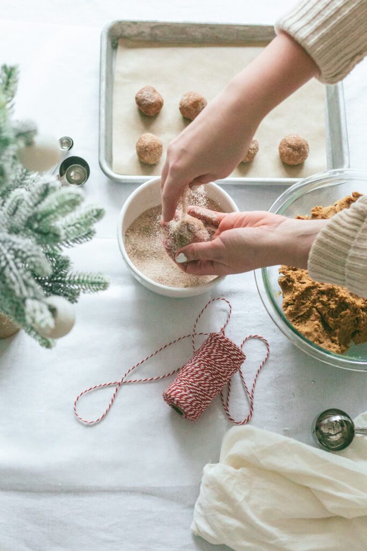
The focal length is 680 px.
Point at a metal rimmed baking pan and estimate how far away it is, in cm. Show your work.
Location: (200, 38)
Edge pixels: (101, 60), (345, 121)
Apparent size = √((345 - 101)² + (121 - 60)²) = 252 px
Physical size ≈ 34.6 cm
Distance from the camera = focal length · physical size / apparent size = 680 · 34.6 / 252 = 93.4 cm
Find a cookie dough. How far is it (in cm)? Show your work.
Location: (184, 233)
Edge pixels: (164, 241), (203, 225)
Apparent size = √((203 - 164)² + (241 - 225)²) = 42 px
Physical size ≈ 5.2 cm
Distance from the camera = focal length · physical size / apparent size = 680 · 5.2 / 42 = 84.2 cm
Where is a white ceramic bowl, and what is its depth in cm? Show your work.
Location: (153, 200)
Edge pixels: (156, 178), (172, 296)
Apparent size = √((172 - 156)² + (296 - 178)²) = 119 px
Physical size ≈ 14.6 cm
Distance from the camera = focal length · physical size / apparent size = 680 · 14.6 / 119 = 83.4 cm
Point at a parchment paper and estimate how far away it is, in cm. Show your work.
Location: (209, 83)
Edge pixels: (115, 85), (323, 131)
Apparent size = √((323 - 115)² + (131 - 85)²) = 213 px
Physical size ≈ 29.5 cm
Distance from the camera = focal length · physical size / apparent size = 680 · 29.5 / 213 = 94.2 cm
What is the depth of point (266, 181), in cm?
89.9
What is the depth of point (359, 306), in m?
0.810
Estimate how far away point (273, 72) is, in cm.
68.7
